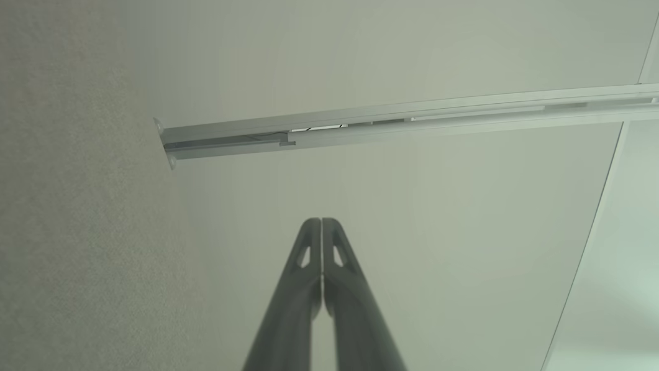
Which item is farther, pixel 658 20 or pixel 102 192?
pixel 658 20

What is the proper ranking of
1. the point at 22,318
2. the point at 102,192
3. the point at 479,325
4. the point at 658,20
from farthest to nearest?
the point at 479,325, the point at 658,20, the point at 102,192, the point at 22,318

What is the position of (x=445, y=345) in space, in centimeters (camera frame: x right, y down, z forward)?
(40.0, 55.2, 100.9)

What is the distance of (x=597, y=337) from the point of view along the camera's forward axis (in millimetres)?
1072

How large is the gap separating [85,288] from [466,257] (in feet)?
2.904

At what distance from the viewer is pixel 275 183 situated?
28.36 inches

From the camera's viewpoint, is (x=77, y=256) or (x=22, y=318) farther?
(x=77, y=256)

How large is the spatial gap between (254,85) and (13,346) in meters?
0.567

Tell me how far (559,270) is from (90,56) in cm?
119.0

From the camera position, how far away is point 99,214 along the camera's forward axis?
22.1 cm

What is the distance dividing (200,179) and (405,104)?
493 millimetres

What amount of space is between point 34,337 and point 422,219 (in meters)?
0.767

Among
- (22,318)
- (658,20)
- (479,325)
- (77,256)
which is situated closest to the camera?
(22,318)

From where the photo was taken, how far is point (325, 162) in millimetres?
717

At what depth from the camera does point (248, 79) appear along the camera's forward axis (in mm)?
625

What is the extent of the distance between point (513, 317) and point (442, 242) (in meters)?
0.440

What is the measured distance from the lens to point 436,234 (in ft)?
2.708

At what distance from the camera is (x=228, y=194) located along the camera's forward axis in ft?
2.350

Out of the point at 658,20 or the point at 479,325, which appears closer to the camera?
the point at 658,20

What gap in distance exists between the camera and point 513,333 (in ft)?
3.341

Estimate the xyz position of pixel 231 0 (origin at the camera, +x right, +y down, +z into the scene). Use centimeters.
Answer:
(-17.9, -33.7, 56.7)

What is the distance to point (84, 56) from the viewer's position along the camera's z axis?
0.235 m

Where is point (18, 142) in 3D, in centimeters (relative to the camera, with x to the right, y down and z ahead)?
(-17.5, -2.5, 16.3)
